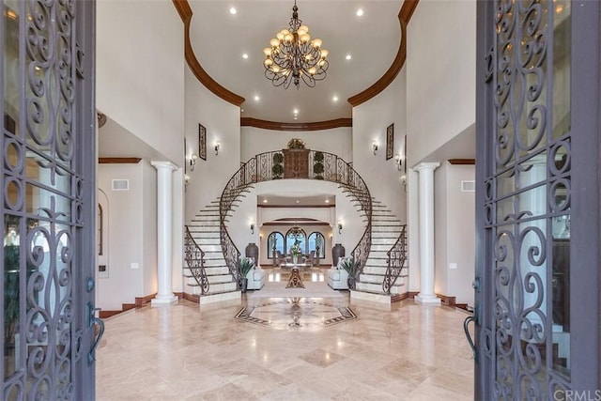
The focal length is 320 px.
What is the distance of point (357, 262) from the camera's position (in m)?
9.95

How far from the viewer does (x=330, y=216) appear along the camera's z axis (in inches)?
670

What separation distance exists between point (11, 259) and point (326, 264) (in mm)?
21484

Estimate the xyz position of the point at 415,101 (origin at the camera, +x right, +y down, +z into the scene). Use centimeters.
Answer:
(288, -247, 811)

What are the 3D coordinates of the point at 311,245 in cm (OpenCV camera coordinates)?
(81, 336, 2411)

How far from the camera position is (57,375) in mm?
1563

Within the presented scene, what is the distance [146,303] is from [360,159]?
971 cm

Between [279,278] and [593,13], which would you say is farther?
[279,278]

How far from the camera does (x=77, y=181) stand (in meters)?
1.75

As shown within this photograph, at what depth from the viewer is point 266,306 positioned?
7941 mm

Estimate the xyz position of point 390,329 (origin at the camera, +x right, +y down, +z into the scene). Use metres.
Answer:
(1.62, 2.33, 5.86)

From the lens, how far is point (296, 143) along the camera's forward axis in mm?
15781

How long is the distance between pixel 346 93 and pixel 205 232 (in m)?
7.91

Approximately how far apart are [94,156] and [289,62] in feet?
23.3

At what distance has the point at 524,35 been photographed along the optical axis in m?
1.52

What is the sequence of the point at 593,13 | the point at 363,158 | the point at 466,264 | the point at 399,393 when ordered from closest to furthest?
the point at 593,13 < the point at 399,393 < the point at 466,264 < the point at 363,158

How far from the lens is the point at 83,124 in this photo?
5.91ft

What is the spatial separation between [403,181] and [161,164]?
777 centimetres

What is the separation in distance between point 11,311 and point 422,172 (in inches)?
328

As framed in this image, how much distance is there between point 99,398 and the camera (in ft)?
10.7

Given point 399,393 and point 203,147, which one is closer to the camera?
point 399,393

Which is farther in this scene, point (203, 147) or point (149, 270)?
point (203, 147)

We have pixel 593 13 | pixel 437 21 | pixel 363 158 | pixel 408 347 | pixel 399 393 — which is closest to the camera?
pixel 593 13
